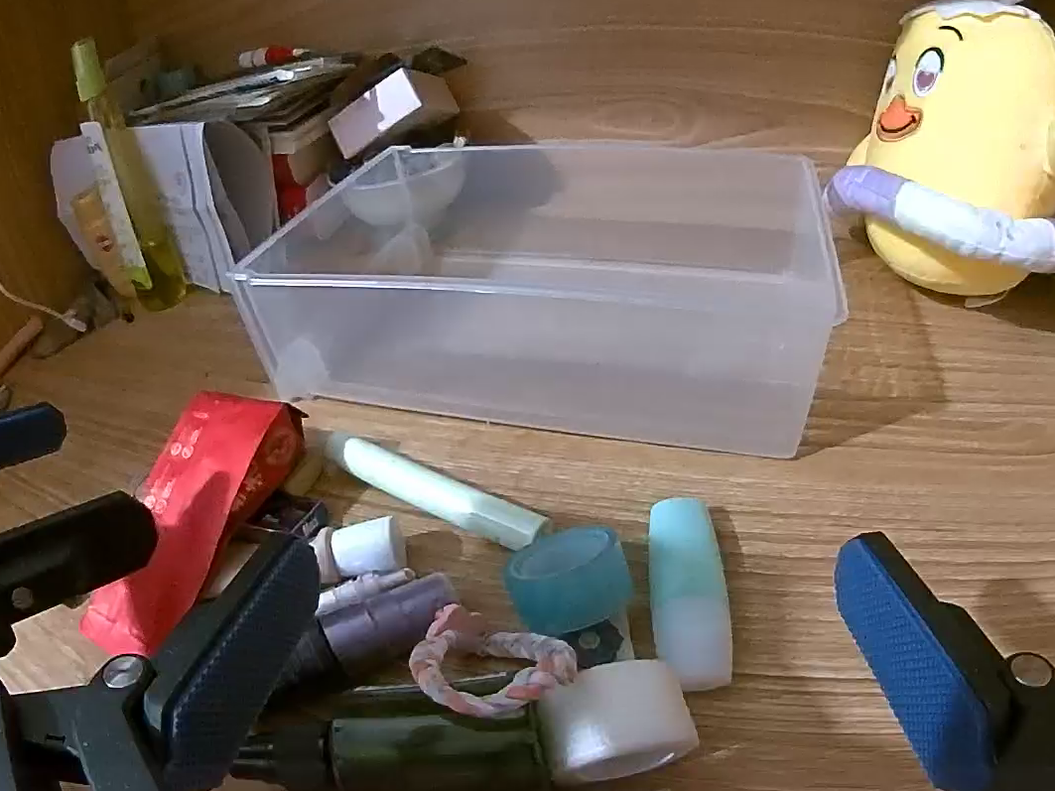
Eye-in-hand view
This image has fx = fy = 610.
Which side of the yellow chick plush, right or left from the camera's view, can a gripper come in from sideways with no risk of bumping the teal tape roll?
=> right
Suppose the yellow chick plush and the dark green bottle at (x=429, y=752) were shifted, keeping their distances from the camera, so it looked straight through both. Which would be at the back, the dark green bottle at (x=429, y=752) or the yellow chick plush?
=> the yellow chick plush
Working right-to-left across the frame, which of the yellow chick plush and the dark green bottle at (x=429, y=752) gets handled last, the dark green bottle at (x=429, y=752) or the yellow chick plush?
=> the dark green bottle
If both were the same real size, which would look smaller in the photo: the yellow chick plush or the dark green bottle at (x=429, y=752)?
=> the yellow chick plush
